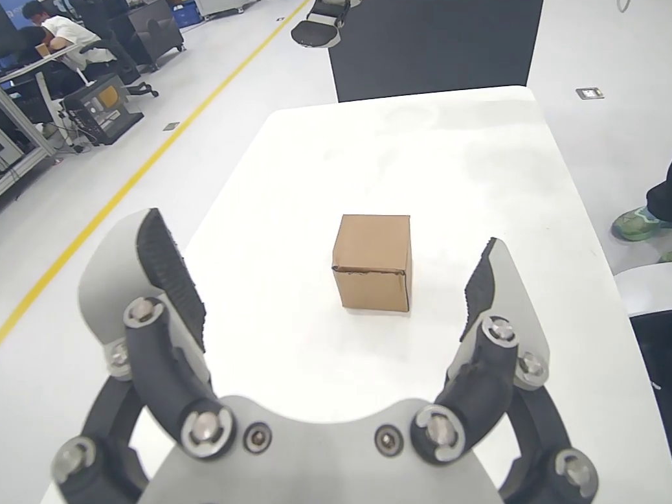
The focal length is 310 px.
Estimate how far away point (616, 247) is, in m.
1.05
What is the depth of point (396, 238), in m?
0.34
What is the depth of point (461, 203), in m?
0.46
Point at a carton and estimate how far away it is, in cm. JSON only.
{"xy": [373, 269], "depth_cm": 32.2}
